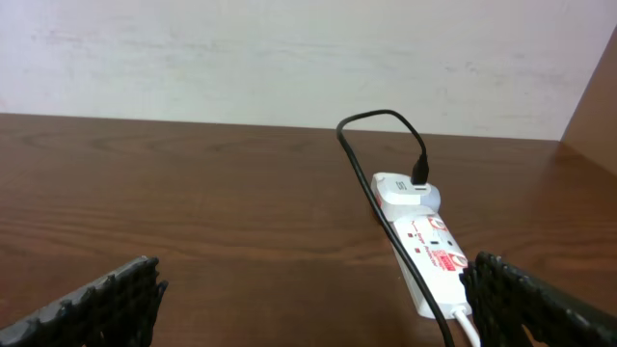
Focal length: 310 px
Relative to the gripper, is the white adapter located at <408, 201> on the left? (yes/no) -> no
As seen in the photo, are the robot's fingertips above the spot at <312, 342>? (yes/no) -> Yes.
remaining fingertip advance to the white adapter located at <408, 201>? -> 232 millimeters in the pointing direction.
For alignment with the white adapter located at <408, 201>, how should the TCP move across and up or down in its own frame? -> It's 113 millimeters right and 104 millimeters down in the gripper's frame.
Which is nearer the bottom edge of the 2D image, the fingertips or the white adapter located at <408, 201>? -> The fingertips are nearer the bottom of the 2D image than the white adapter located at <408, 201>.
